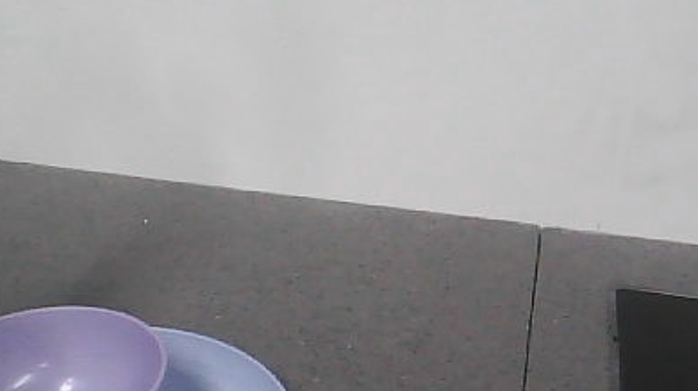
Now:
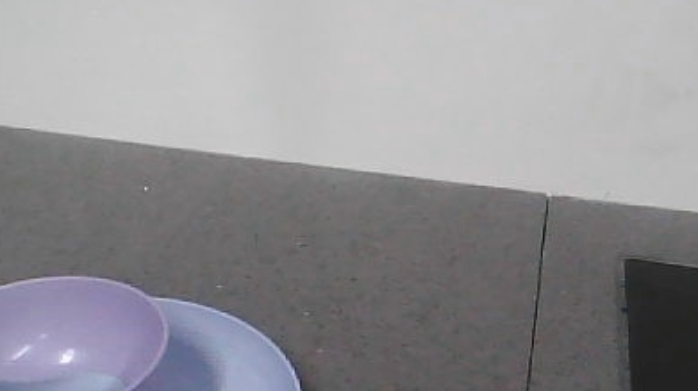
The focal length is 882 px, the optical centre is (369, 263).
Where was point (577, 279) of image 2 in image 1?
[569, 308]
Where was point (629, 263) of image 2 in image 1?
[620, 293]
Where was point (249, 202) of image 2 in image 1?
[246, 234]
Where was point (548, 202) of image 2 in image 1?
[541, 233]
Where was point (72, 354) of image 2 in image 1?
[71, 383]
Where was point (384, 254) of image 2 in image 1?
[379, 284]
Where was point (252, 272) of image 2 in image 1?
[249, 302]
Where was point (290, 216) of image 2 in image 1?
[286, 248]
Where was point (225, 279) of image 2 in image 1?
[222, 309]
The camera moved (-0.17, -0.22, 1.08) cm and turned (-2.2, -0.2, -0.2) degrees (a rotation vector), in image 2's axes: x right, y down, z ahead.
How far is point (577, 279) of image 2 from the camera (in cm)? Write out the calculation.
In image 1: (569, 308)
Lens distortion: small
With the camera's turn undone = (569, 308) rotated by (2.2, 0.2, 0.2) degrees = (572, 275)
Parallax in x = 572 - 577 = -5 px, too small to triangulate
Depth by eye: about 64.1 cm
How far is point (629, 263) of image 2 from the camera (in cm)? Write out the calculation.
In image 1: (620, 293)
Lens distortion: small
With the camera's turn undone = (620, 293) rotated by (2.2, 0.2, 0.2) degrees = (623, 260)
Parallax in x = 623 - 629 = -6 px, too small to triangulate
Depth by eye: about 65.7 cm
